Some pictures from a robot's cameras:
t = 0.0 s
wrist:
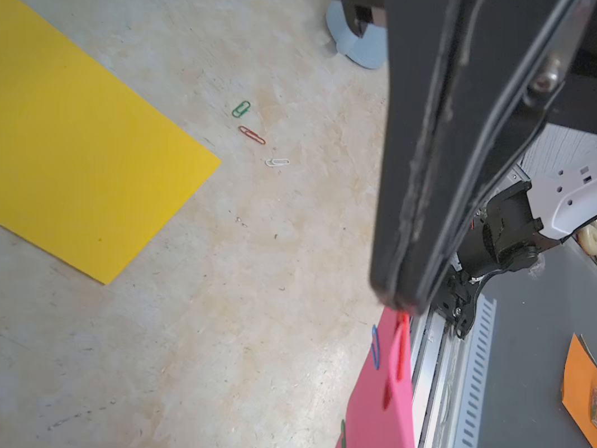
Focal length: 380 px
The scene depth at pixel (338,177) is 463 millimetres.
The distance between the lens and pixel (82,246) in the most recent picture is 326 millimetres.
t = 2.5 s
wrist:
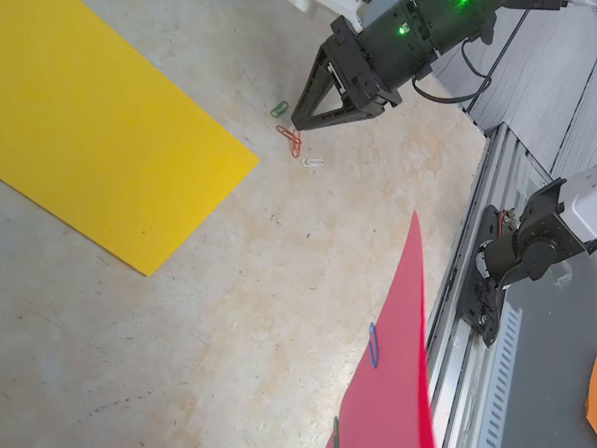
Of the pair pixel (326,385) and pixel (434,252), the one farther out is pixel (434,252).
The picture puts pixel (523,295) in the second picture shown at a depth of 498 millimetres.
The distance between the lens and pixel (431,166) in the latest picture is 514 millimetres.
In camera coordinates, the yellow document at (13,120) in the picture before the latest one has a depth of 344 millimetres.
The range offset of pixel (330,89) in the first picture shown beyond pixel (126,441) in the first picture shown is 232 millimetres.
